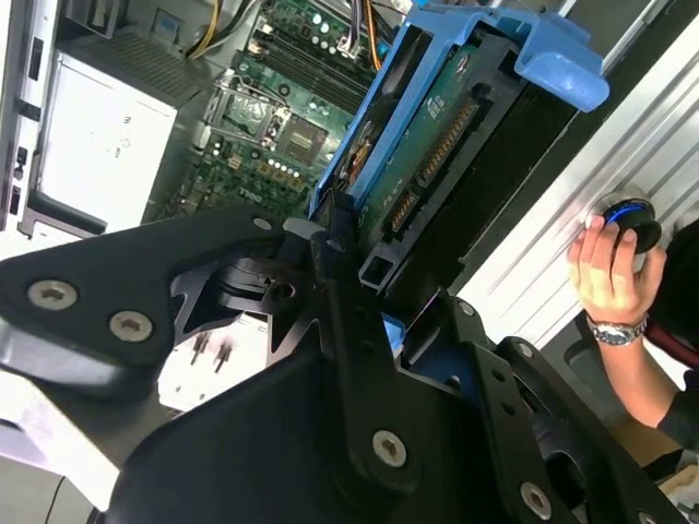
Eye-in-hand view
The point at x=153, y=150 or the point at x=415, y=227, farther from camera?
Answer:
The point at x=153, y=150
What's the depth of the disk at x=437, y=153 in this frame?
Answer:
110mm
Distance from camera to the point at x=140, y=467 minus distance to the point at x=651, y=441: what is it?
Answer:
-1957mm
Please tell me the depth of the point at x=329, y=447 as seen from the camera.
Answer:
65mm
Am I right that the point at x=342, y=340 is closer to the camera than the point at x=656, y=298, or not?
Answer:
Yes
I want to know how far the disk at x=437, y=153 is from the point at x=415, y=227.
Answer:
21mm
